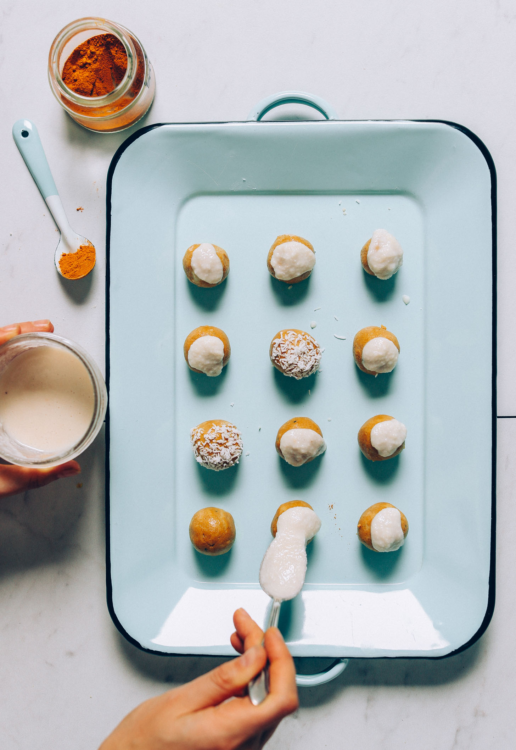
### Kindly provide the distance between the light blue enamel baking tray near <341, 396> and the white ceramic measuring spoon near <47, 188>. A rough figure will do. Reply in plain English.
Estimated: 10 inches.

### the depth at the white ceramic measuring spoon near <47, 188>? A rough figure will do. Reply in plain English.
I'd say 19 inches.

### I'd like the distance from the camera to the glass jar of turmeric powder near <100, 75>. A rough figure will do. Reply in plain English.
The camera is 18 inches from the glass jar of turmeric powder near <100, 75>.

